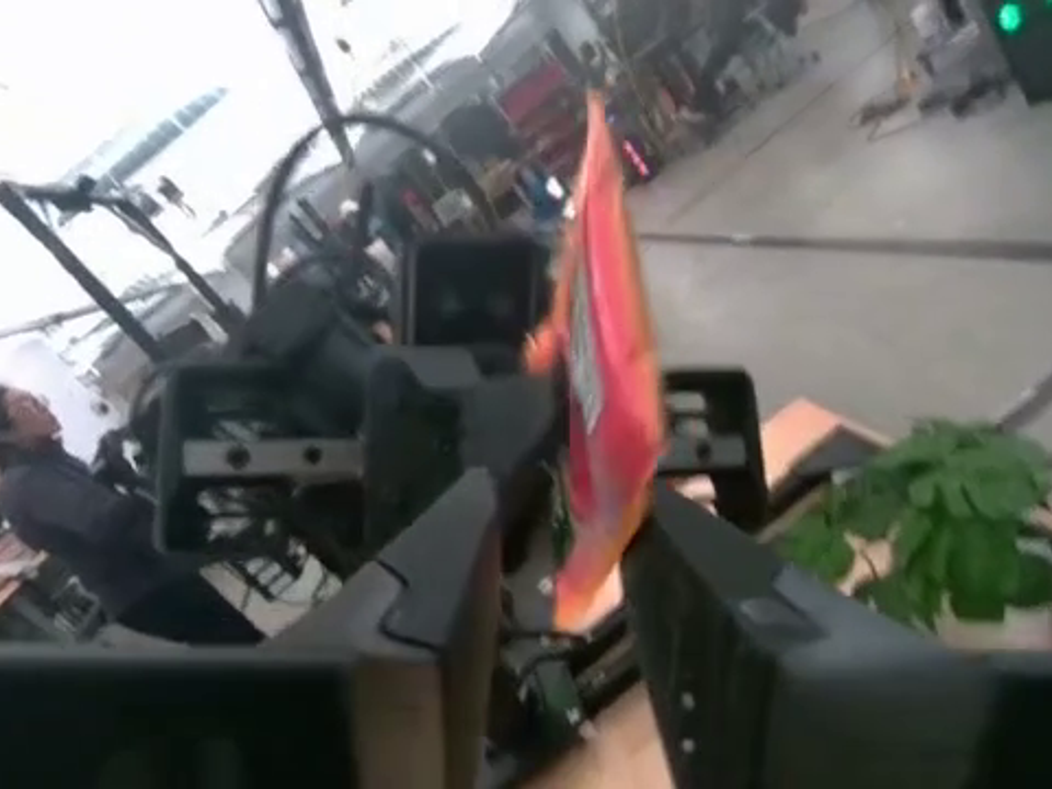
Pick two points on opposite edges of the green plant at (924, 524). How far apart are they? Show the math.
Actual size ≈ 12.4 cm
Opposite edges: (797, 522), (1035, 526)
Size in pixels = √((1035 − 797)² + (526 − 522)²) = 238 px
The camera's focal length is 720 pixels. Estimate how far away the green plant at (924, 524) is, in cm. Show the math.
Depth = focal length × actual size / size in pixels = 720 × 12.4 / 238 = 37.5 cm
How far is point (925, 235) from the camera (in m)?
2.596
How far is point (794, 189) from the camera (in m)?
3.844
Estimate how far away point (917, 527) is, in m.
0.351
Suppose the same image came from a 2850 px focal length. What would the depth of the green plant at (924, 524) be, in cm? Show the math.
Depth = focal length × actual size / size in pixels = 2850 × 12.4 / 238 = 148.5 cm
